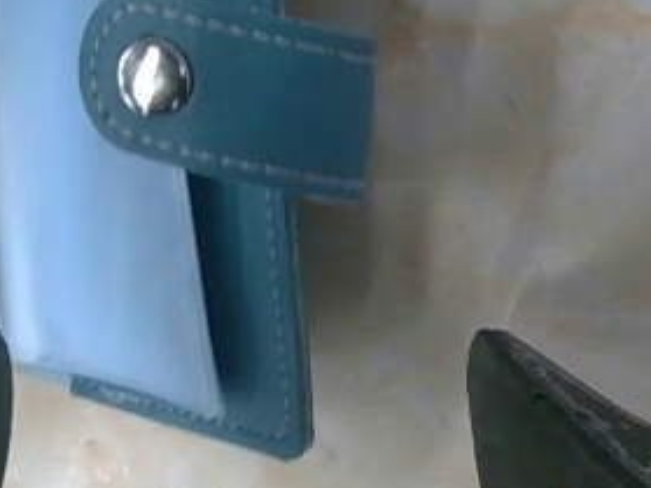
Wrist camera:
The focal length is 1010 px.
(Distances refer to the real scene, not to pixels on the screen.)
The distance from pixel (94, 290) to pixel (87, 145) is 26mm.
The estimated depth of pixel (87, 145) from the camera is 166mm.
From the lens, pixel (1, 288) is about 191mm away.
Comparing pixel (500, 339) with pixel (94, 290), the object at greater depth is pixel (94, 290).
Pixel (1, 288) lies at a distance from pixel (194, 414) of about 52mm.
